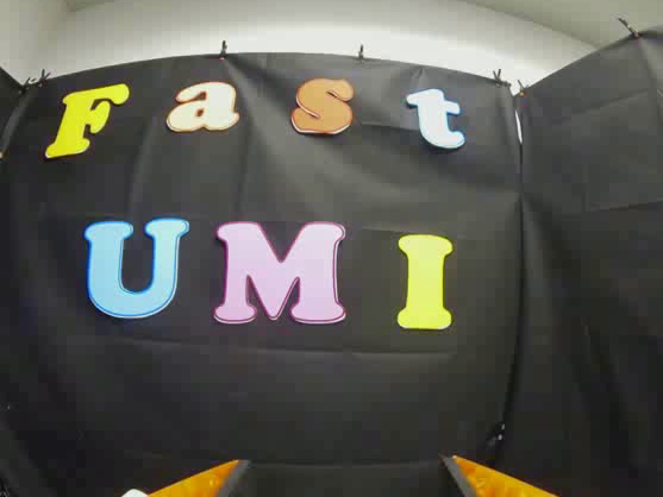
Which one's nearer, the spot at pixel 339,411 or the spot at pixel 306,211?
the spot at pixel 339,411
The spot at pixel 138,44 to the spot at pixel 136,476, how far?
roughly 177.2 cm
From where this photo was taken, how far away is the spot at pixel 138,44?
roughly 125.4 cm
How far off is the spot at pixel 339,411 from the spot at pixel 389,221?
roughly 63.4 cm
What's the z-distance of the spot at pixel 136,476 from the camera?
roughly 81.5 cm
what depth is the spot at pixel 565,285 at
roughly 99.9 cm
